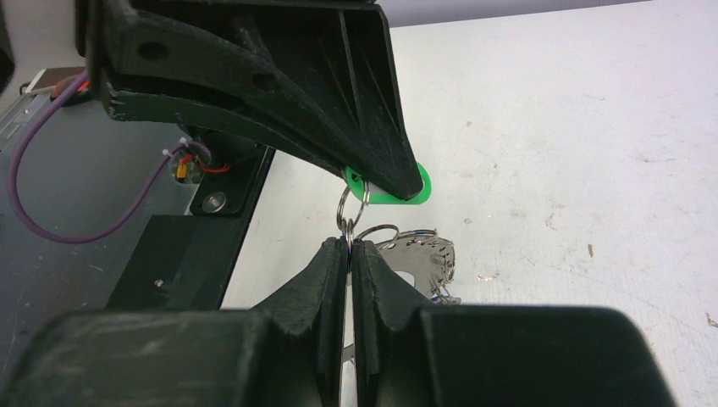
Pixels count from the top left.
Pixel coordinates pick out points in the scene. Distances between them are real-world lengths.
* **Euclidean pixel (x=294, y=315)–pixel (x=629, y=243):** 0.36 m
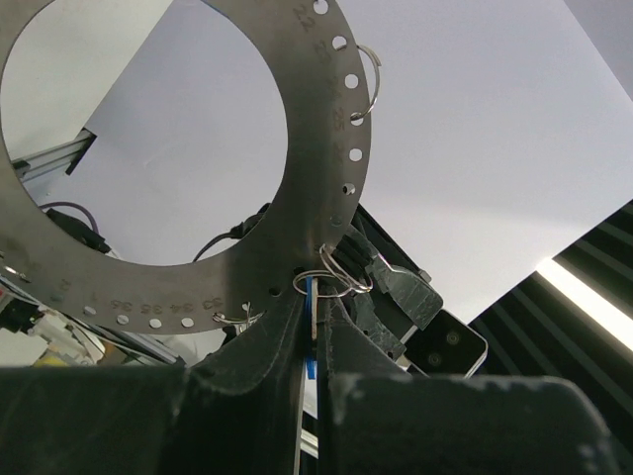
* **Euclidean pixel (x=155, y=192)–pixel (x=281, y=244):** 0.73 m
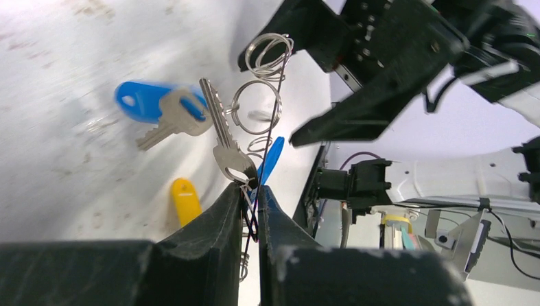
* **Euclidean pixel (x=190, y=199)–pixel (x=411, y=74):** 0.18 m
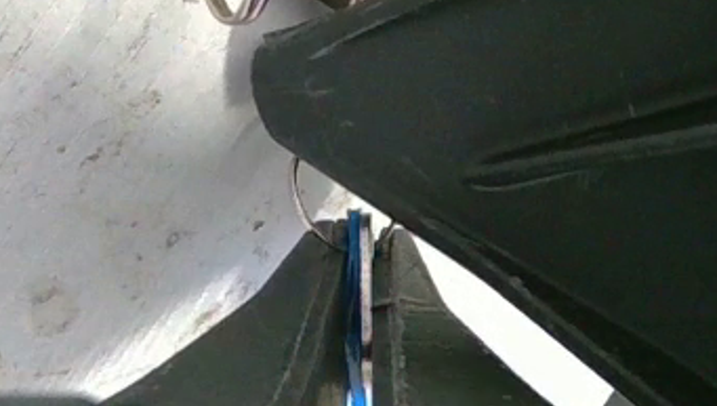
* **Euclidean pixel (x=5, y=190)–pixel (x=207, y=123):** 0.03 m
